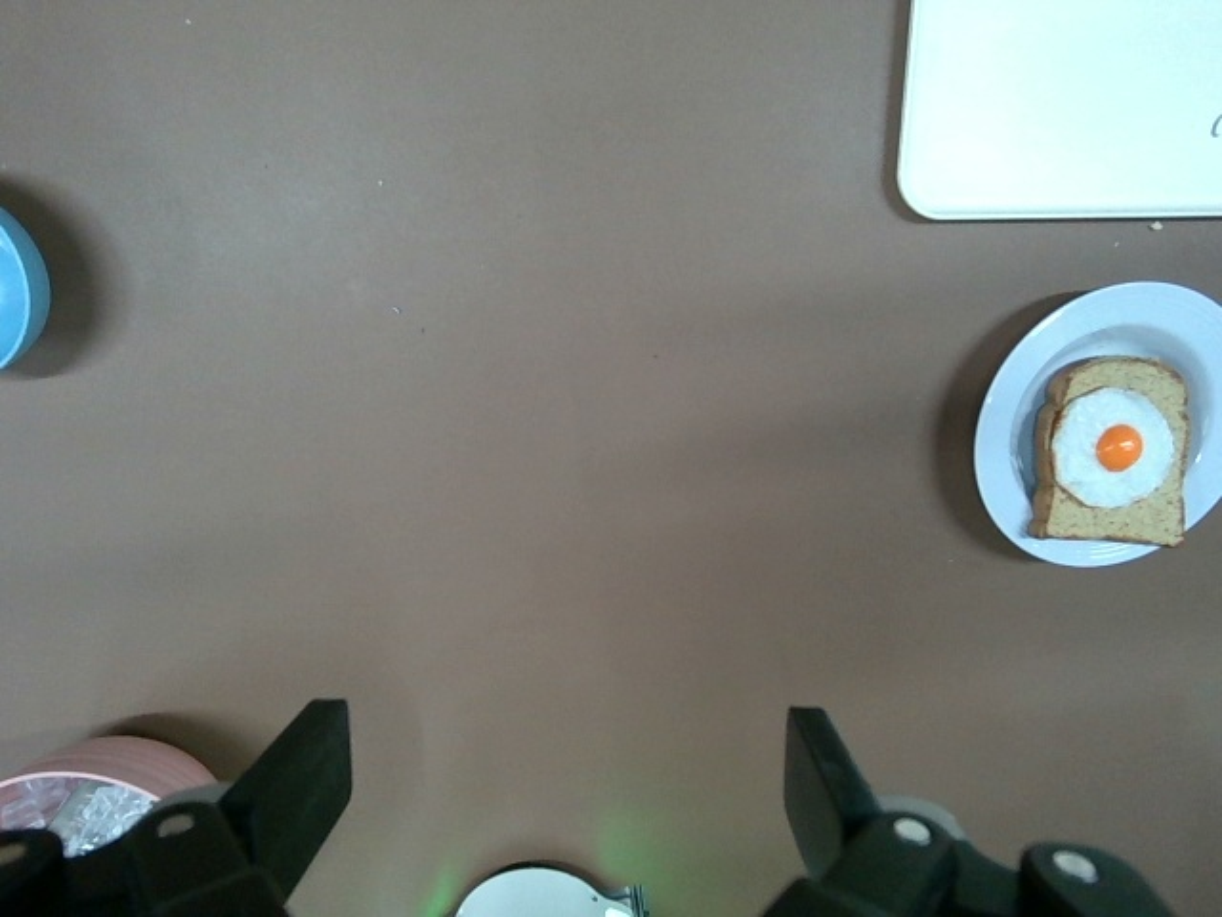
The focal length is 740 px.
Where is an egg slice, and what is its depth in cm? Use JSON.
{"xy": [1114, 444], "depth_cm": 54.4}
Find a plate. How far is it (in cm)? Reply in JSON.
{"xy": [1169, 323], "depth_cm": 53.5}
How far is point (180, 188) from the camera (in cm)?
49.7
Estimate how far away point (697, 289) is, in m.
0.538
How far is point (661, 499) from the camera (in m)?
0.581
